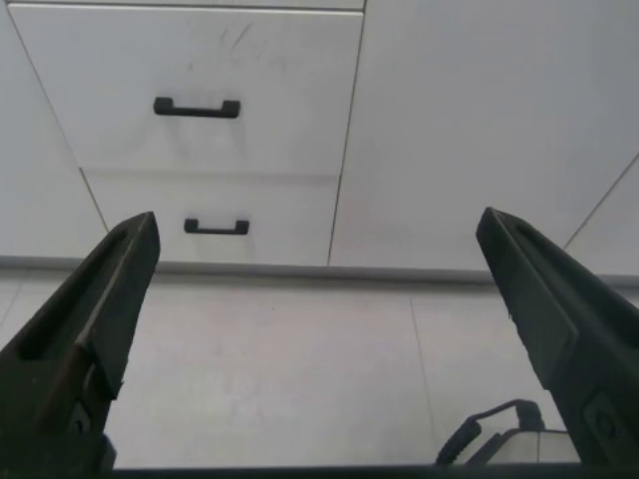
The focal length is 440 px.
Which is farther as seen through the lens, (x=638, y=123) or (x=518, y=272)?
(x=638, y=123)

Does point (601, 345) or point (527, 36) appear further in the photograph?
point (527, 36)

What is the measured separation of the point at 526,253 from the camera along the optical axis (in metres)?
0.107

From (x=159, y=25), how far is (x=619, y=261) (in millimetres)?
821

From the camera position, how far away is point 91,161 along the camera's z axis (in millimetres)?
584

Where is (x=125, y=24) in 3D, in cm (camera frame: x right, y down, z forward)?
(-20.6, -22.9, 44.9)

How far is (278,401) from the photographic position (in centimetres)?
70.8

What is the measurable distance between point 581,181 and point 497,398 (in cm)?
37.2

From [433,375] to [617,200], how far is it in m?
0.391

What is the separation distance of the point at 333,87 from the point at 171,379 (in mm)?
528

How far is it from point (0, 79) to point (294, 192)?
0.392m

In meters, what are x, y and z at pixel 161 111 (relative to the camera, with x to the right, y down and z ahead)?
(-0.191, -0.155, 0.515)

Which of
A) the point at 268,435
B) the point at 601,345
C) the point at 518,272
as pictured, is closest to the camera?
the point at 601,345

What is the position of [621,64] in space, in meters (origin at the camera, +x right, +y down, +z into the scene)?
(0.334, -0.195, 0.506)

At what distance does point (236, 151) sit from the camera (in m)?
0.580

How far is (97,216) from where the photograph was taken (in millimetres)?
668

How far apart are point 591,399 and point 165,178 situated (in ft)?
1.993

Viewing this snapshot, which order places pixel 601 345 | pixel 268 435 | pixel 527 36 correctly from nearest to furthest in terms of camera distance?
1. pixel 601 345
2. pixel 527 36
3. pixel 268 435

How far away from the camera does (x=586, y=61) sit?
1.650 ft

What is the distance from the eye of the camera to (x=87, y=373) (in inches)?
3.05

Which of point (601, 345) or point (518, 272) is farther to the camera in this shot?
point (518, 272)

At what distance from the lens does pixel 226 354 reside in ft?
2.446

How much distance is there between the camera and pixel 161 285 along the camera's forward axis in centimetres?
81.6
